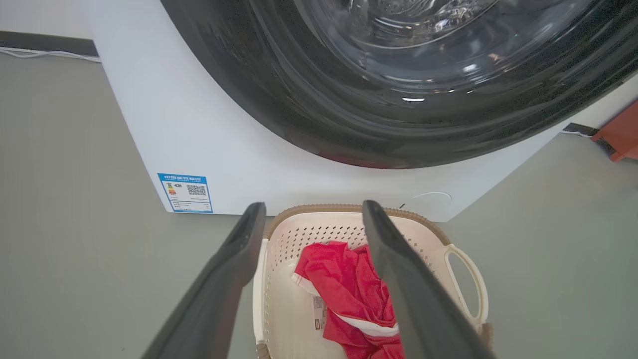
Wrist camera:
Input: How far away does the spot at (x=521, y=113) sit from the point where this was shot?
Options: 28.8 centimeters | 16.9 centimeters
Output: 28.8 centimeters
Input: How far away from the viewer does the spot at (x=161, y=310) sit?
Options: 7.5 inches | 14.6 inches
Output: 14.6 inches
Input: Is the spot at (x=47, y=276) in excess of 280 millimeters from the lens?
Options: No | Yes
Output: Yes
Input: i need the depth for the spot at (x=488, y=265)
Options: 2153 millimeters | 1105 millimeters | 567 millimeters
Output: 567 millimeters
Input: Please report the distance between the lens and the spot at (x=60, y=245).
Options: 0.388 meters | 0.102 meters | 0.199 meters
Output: 0.388 meters
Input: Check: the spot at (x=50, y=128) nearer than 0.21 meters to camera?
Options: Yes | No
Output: No
